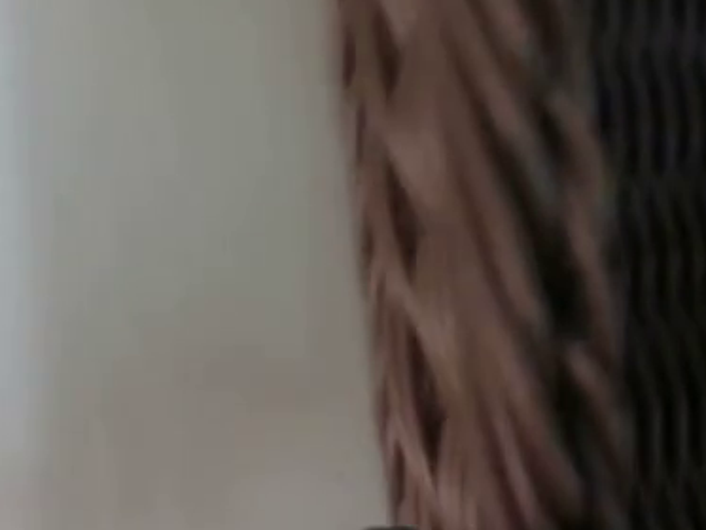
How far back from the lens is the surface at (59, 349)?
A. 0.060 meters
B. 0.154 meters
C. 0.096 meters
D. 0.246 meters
B
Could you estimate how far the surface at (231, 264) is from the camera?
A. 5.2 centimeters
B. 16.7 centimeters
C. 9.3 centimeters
B
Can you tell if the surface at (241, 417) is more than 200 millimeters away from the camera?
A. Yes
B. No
B
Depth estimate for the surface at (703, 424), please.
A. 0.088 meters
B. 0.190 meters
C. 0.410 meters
B
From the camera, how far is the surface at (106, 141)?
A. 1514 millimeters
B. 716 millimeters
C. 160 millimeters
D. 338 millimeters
C
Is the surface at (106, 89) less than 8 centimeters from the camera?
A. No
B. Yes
A
